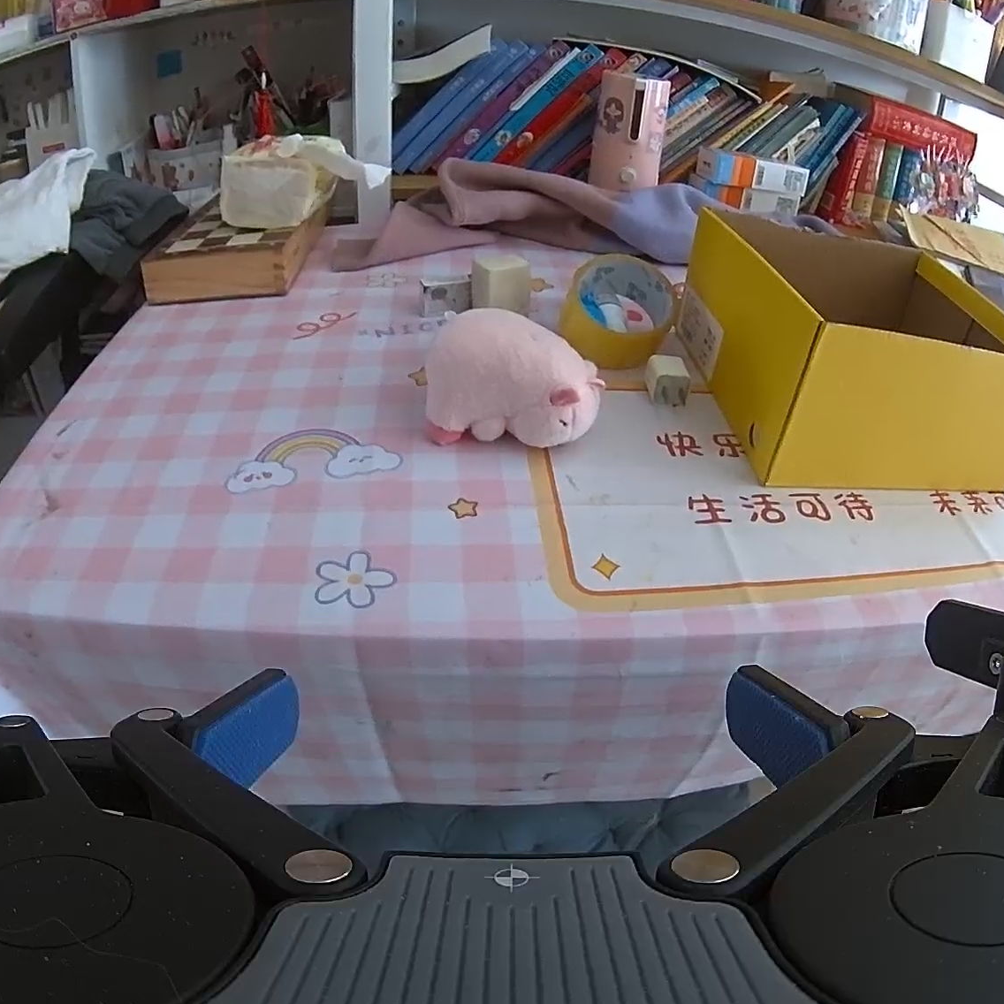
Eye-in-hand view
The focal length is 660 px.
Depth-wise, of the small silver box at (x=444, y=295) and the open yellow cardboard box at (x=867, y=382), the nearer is the open yellow cardboard box.
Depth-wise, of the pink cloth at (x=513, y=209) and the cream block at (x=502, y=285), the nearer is the cream block.
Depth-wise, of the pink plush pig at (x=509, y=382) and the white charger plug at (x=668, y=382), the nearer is the pink plush pig.
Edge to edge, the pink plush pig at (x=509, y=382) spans 7 centimeters.
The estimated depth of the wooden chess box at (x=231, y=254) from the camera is 53 centimeters.
